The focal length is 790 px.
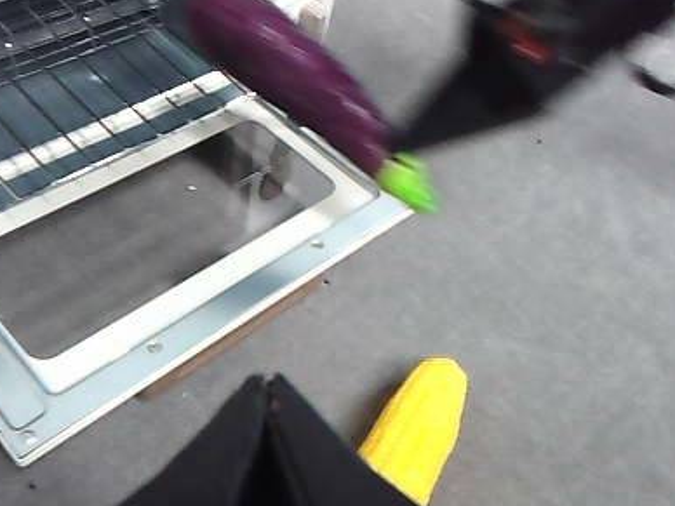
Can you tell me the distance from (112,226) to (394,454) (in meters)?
0.24

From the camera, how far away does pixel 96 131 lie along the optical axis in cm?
49.6

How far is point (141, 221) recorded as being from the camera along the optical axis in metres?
0.52

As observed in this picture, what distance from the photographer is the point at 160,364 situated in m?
0.39

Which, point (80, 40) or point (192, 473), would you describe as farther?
point (80, 40)

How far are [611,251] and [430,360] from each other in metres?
0.21

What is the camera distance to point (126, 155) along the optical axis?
493 millimetres

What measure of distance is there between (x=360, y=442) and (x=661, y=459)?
0.587 feet

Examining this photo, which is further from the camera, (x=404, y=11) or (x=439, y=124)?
(x=404, y=11)

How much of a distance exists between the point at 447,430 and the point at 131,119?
279 millimetres

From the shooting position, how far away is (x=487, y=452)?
0.46 m

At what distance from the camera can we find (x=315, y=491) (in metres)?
0.09

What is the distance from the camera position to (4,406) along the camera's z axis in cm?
36.0

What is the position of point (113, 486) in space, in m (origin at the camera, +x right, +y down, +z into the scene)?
(-0.114, 0.119, 0.398)

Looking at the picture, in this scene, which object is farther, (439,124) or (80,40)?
(80,40)

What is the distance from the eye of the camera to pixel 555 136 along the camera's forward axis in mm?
665

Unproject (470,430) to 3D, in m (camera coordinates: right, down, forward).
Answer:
(0.076, 0.102, 0.466)

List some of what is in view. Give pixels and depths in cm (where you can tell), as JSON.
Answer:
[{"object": "door", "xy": [166, 277]}, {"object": "eggplant", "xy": [287, 79], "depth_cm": 36.5}]
